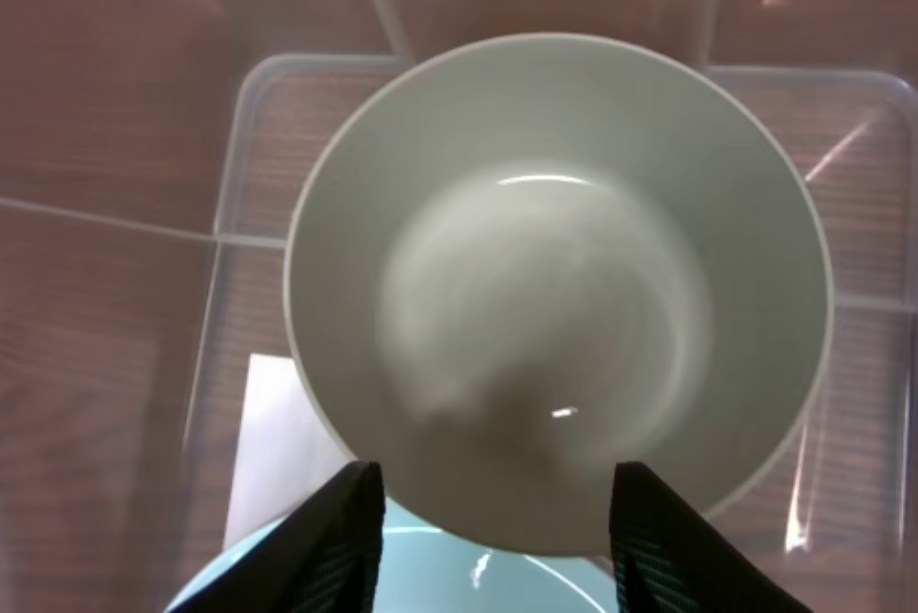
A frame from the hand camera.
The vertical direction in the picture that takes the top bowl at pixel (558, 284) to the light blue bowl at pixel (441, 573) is down.
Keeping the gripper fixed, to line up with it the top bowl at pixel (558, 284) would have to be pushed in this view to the left.
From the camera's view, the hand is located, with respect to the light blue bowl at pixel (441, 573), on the right.
